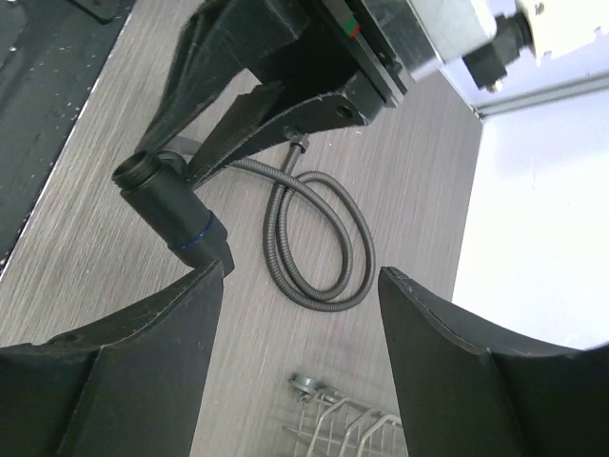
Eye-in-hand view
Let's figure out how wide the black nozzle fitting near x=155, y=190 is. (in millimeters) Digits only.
22

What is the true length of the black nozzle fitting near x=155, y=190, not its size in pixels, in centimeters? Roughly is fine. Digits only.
7

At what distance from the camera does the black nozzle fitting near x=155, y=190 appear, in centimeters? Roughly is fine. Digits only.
15

